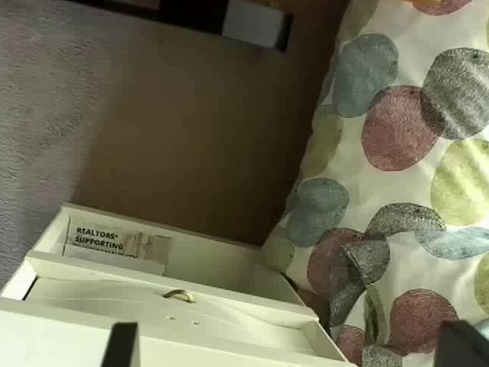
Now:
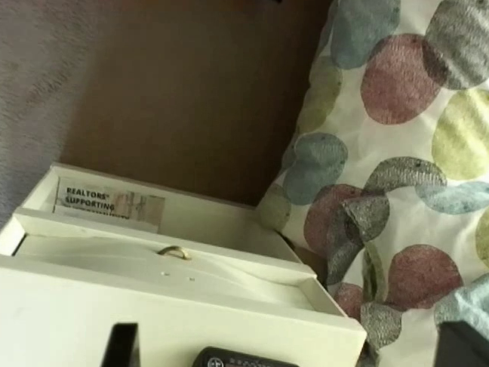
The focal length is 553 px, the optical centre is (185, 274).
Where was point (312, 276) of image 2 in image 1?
[314, 318]
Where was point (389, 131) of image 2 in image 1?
[388, 178]
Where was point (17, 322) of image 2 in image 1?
[27, 365]
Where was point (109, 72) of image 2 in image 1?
[119, 117]
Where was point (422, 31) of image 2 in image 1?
[420, 83]
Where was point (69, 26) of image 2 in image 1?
[82, 74]
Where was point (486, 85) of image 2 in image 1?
[482, 135]
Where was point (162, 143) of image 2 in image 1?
[170, 185]
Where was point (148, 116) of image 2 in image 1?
[156, 159]
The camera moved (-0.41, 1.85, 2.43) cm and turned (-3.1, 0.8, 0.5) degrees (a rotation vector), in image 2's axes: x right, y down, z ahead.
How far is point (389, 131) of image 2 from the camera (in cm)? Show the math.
In image 1: (388, 178)
Lens distortion: small
Without the rotation = (388, 178) rotated by (3.1, -0.8, -0.5) degrees = (380, 146)
Disparity in y = 146 − 131 = 15 px
Pixels from centre = 146 − 274 = -128 px
Depth = (focal length × move down − pixels from centre × move ahead) ÷ disparity = (553 × 1.85 − (-128) × 2.43) ÷ 15 = (1023.05 − (-311.04)) ÷ 15 = 1334.09 ÷ 15 = 88.9 cm
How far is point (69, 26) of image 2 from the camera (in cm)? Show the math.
In image 1: (82, 74)
Lens distortion: small
Without the rotation = (82, 74) rotated by (3.1, -0.8, -0.5) degrees = (70, 40)
Disparity in y = 40 − 26 = 14 px
Pixels from centre = 40 − 274 = -234 px
Depth = (focal length × move down − pixels from centre × move ahead) ÷ disparity = (553 × 1.85 − (-234) × 2.43) ÷ 14 = (1023.05 − (-568.62)) ÷ 14 = 1591.67 ÷ 14 = 113.7 cm
